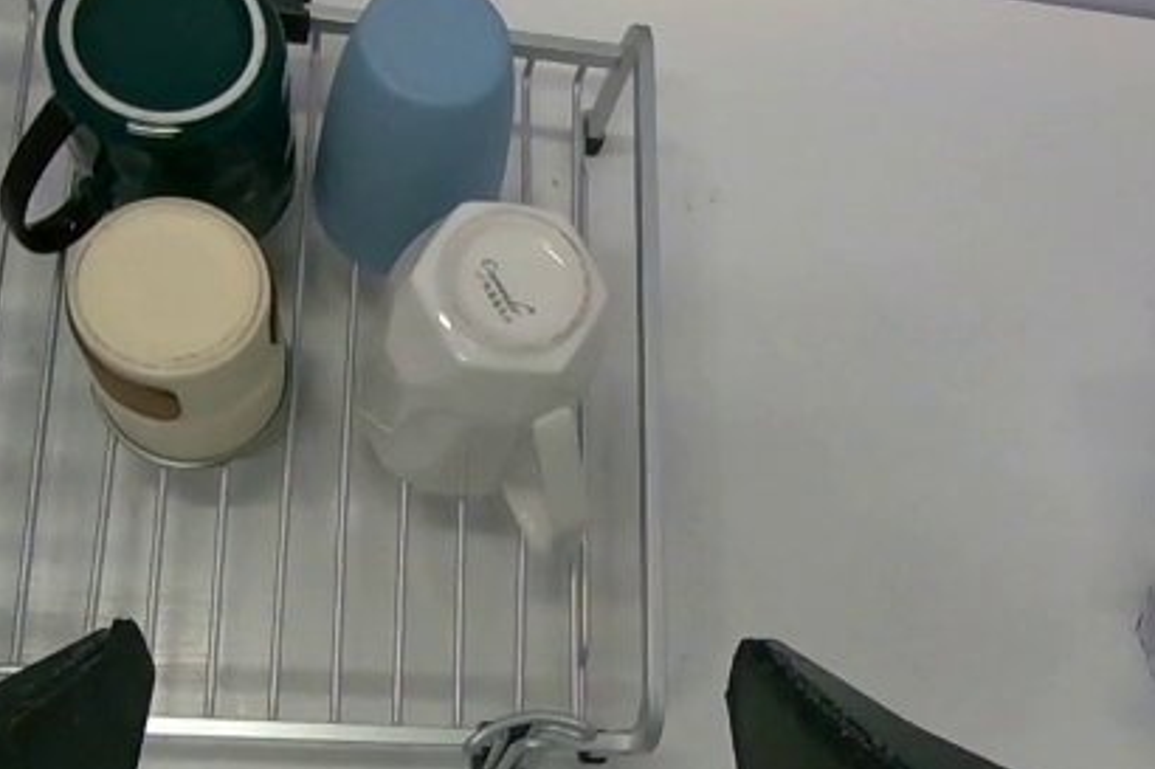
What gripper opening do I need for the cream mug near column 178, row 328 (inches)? Around 2.4 in, I'd say.
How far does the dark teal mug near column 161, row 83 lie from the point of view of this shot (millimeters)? The depth is 371 mm.
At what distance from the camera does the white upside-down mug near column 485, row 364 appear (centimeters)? Close to 34.1 cm.
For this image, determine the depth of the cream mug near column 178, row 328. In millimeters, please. Depth: 353 mm.
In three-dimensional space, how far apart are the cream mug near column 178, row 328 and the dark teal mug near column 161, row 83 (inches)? About 3.5 in, straight-line.
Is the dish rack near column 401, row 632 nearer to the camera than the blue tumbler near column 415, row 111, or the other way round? The blue tumbler is nearer.
